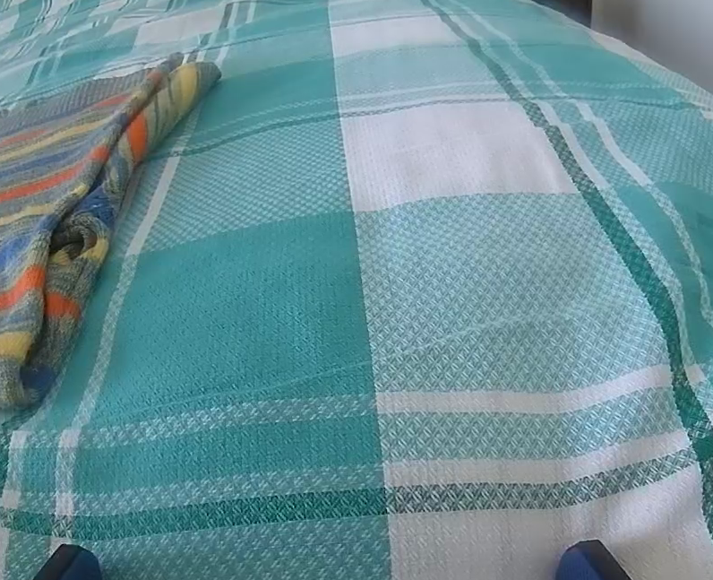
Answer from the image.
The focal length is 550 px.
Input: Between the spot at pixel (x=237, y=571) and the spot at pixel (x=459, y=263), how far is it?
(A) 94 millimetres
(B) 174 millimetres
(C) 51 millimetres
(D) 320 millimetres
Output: A
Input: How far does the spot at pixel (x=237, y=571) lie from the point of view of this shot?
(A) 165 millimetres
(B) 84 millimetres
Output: B
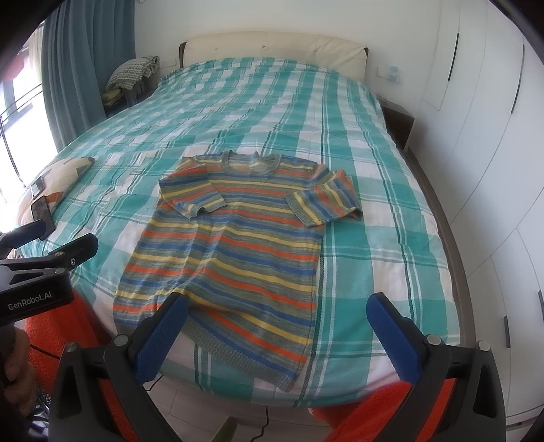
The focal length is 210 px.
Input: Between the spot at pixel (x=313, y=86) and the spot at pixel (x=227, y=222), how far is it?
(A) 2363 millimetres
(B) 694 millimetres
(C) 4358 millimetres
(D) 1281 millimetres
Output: D
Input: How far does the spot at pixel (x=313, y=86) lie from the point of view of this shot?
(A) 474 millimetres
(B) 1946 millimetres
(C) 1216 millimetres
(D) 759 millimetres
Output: C
